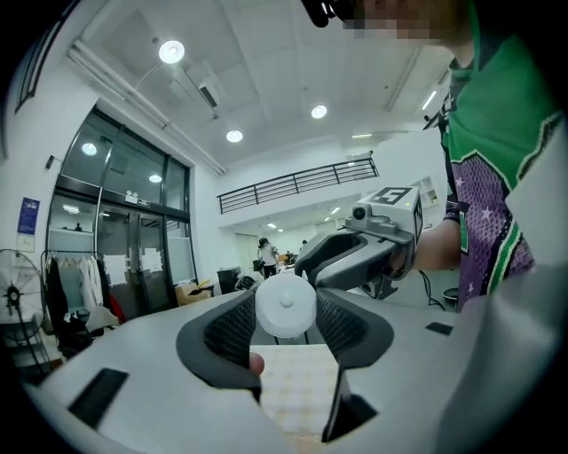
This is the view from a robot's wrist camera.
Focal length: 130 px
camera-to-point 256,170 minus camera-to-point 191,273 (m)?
1.83m.
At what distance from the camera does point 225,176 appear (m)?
5.41m.
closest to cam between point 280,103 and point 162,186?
Point 162,186.
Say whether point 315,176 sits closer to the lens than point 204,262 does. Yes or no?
No.
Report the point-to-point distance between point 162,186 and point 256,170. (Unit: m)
3.46m.
